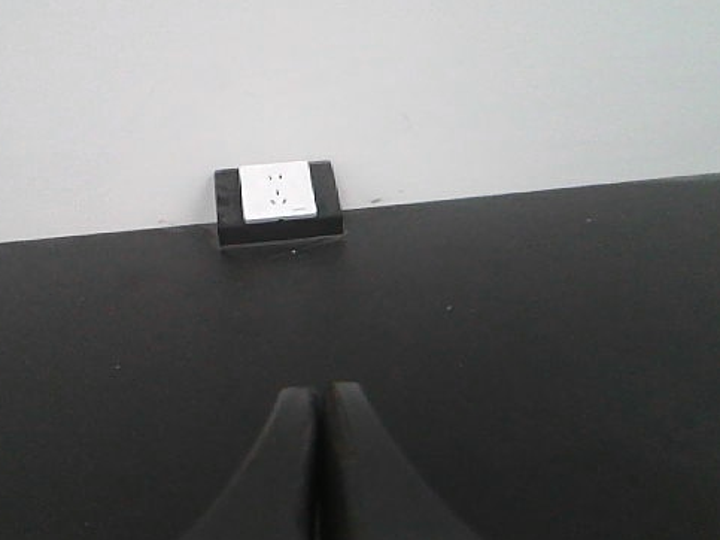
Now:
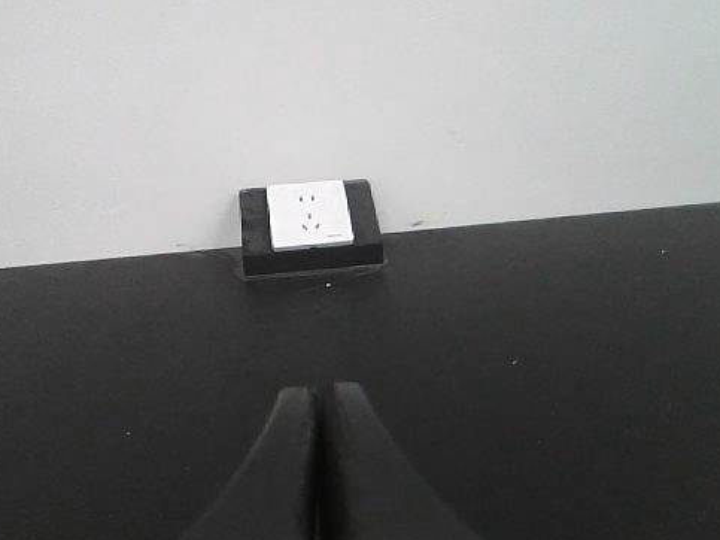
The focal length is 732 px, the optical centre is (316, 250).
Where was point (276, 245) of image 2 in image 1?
[248, 218]
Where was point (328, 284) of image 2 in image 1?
[294, 250]
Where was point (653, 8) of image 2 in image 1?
[580, 6]
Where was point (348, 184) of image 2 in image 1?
[312, 164]
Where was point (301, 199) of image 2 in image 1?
[270, 178]
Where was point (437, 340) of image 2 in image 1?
[385, 294]
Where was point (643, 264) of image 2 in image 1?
[569, 231]
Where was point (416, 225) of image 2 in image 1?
[374, 202]
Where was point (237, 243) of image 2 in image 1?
[213, 219]
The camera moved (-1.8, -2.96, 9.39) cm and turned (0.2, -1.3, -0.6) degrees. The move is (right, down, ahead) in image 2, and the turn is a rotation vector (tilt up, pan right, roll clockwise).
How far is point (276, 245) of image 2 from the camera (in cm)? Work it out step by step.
In image 1: (248, 218)
Lens distortion: small
With the camera's turn undone = (248, 218) rotated by (-0.2, 1.3, 0.6) degrees = (265, 220)
Shift in y = 220 - 245 = -25 px
Pixels from centre = 220 - 250 = -30 px
Depth = (focal length × move down - pixels from centre × move ahead) / shift = (732 × (-2.96) - (-30) × 9.39) / (-25) = (-2166.72 - (-281.7)) / (-25) = -1885.02 / (-25) = 75.4 cm
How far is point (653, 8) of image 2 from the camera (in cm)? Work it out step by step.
In image 1: (580, 6)
Lens distortion: small
With the camera's turn undone = (580, 6) rotated by (-0.2, 1.3, 0.6) degrees = (601, 10)
Shift in x = 601 - 653 = -52 px
Pixels from centre = 601 - 316 = 285 px
Depth = (focal length × move right - pixels from centre × move ahead) / shift = (732 × (-1.8) - 285 × 9.39) / (-52) = (-1317.6 - 2676.15) / (-52) = -3993.75 / (-52) = 76.8 cm
